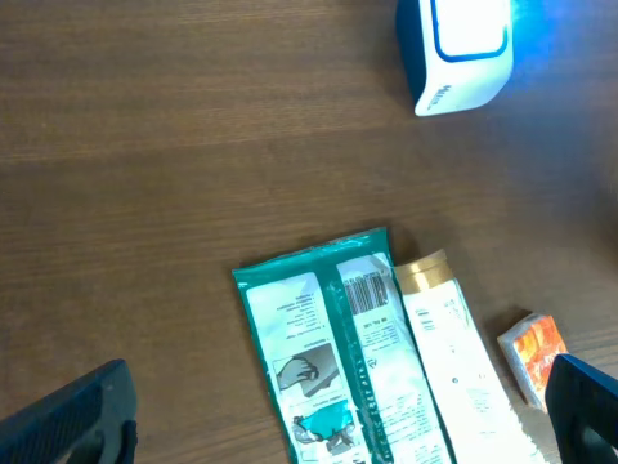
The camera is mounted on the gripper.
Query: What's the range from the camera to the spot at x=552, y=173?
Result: It's about 42.8 cm away.
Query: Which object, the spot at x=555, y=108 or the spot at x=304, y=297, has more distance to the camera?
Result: The spot at x=555, y=108.
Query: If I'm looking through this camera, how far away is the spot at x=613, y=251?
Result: The depth is 42.3 cm.
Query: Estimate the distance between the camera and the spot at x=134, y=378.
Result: Roughly 34.8 cm from the viewpoint.
